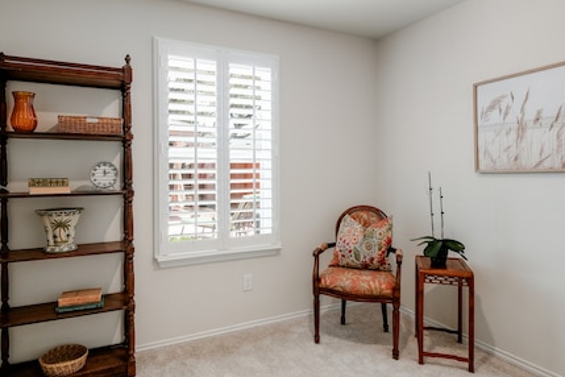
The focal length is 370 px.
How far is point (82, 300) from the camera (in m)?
2.330
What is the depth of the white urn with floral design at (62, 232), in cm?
230.1
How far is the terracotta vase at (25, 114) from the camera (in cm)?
221.7
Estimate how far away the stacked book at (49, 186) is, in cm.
225.4
